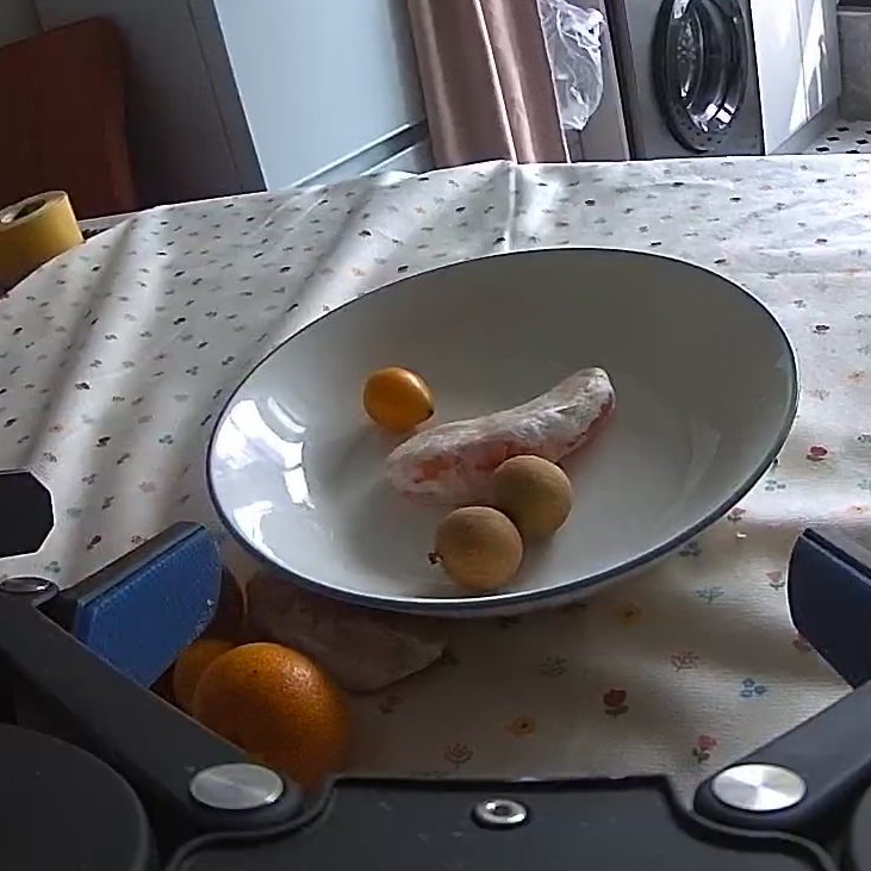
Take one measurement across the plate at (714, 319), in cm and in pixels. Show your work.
Real size: about 19.7 cm
Edge pixels: (208, 484), (798, 386)
Size in the image = sqrt((798 - 208)^2 + (484 - 386)^2) = 598 px
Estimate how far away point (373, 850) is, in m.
0.051
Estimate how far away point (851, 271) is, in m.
0.406
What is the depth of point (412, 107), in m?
1.353
